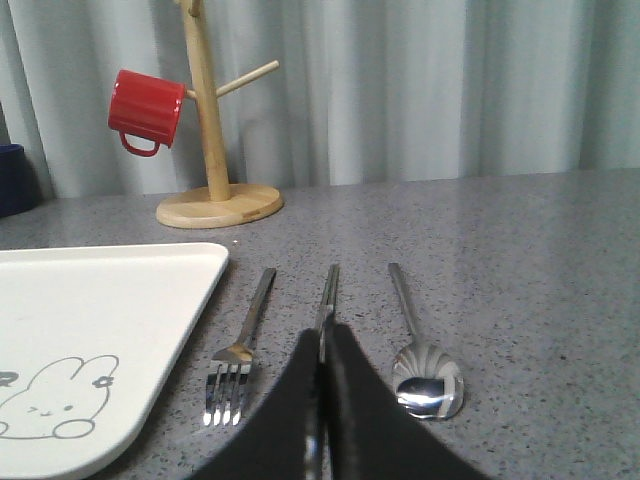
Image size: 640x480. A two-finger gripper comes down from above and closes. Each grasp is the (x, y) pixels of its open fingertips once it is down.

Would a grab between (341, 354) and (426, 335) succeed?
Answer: No

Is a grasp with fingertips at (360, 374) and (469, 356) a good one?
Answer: Yes

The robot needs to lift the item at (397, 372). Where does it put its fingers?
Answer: [[375, 389], [467, 364]]

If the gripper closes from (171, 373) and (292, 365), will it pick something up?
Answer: No

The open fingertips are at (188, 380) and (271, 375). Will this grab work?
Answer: Yes

